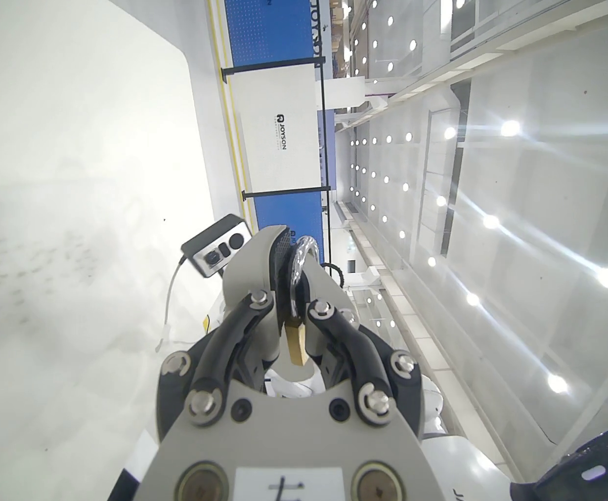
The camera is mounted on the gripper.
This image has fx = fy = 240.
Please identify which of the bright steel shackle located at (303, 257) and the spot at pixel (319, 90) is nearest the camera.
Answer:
The bright steel shackle located at (303, 257), it seems.
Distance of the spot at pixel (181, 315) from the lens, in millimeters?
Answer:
450 millimeters.
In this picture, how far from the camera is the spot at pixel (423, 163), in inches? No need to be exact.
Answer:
It's about 197 inches away.
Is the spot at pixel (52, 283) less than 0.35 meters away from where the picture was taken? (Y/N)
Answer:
Y
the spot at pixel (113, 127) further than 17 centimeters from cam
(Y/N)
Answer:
Y
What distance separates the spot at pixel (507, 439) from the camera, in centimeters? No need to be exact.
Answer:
360 centimeters.
